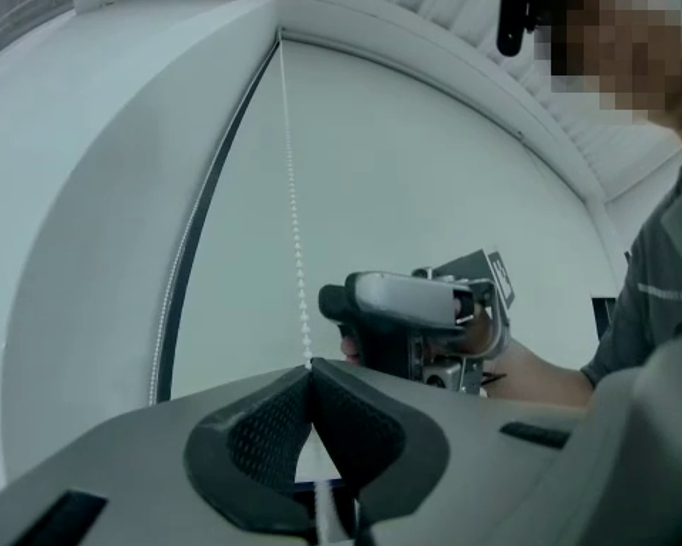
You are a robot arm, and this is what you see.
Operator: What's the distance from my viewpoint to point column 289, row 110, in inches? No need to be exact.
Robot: 17 in
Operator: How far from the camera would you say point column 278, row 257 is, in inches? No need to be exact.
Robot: 12 in
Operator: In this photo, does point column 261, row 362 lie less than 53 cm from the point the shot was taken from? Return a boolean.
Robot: true
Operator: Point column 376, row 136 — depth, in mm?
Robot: 510 mm
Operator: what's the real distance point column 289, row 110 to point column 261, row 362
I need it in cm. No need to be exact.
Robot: 55 cm
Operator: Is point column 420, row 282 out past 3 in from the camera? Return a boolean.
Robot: true
